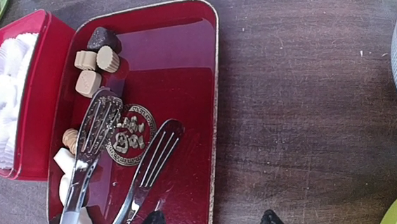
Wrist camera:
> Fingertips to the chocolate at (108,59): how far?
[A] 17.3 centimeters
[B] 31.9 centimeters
[A]
